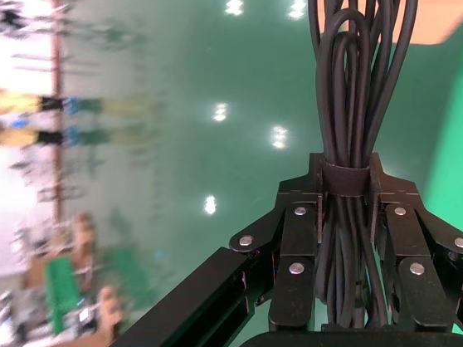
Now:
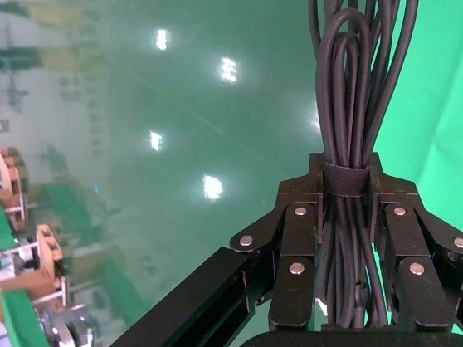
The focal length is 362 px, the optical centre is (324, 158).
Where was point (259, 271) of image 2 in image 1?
on the gripper
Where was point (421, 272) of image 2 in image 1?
on the gripper
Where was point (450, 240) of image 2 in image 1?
on the gripper
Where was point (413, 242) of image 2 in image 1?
on the gripper
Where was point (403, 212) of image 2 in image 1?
on the gripper
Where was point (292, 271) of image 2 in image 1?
on the gripper
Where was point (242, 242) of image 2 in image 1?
on the gripper
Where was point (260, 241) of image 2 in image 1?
on the gripper
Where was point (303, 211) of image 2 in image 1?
on the gripper
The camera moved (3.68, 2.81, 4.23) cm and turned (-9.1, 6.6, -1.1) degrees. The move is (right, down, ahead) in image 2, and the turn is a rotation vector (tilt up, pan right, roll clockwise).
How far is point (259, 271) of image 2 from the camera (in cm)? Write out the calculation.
In image 1: it moves with the camera, so can't triangulate
Depth ≈ 10.7 cm
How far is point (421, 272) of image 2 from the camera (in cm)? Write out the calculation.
In image 1: it moves with the camera, so can't triangulate
Depth ≈ 9.2 cm
